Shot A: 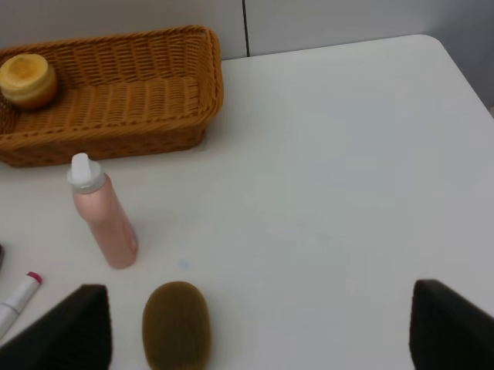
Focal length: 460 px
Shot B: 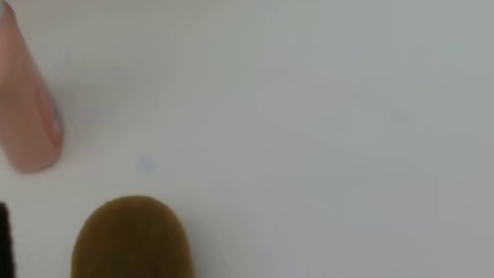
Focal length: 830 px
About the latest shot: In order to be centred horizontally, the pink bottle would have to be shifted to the right.
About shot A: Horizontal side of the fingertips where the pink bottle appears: left
